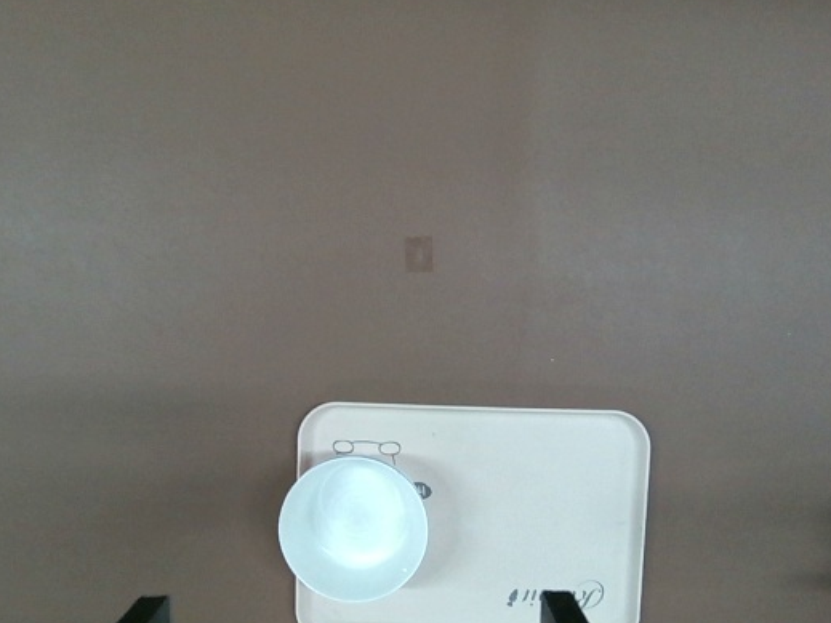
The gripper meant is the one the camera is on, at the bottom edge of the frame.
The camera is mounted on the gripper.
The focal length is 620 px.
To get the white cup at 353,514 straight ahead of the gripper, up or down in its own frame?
You'd move down.
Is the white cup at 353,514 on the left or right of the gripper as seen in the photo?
Left, no doubt.
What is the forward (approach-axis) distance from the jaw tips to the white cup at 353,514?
14.2 in from the fingertips.
